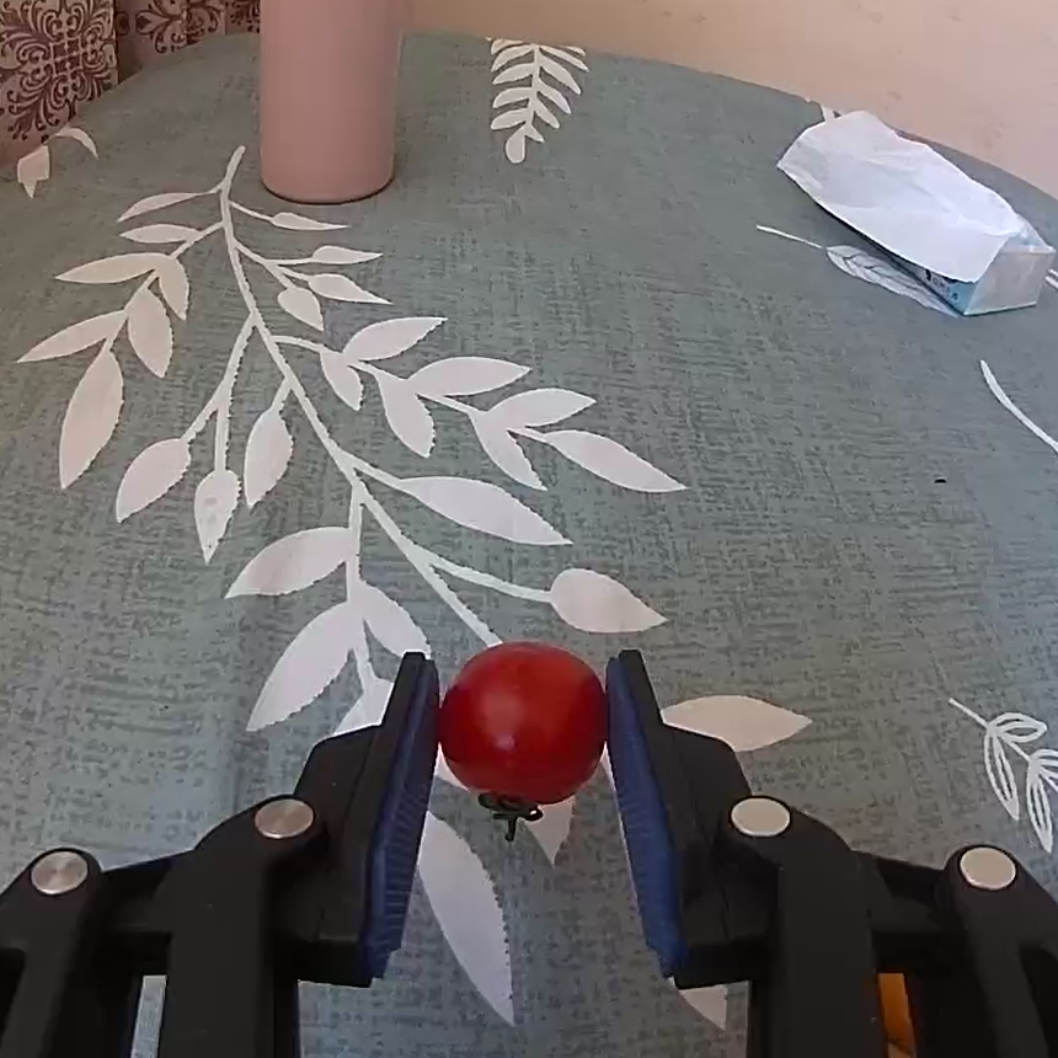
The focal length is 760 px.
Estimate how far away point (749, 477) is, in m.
0.23
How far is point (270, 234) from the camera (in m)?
0.28
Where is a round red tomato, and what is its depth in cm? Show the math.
Position in the image: (521, 722)
Edges: (467, 660), (580, 788)
Span in pixels = sqrt((580 - 467)**2 + (788 - 660)**2) = 171 px
Real span ~ 2.8 cm
Depth = focal length * real span / span in pixels = 760 * 2.8 / 171 = 12.4 cm
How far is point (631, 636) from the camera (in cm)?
18.1
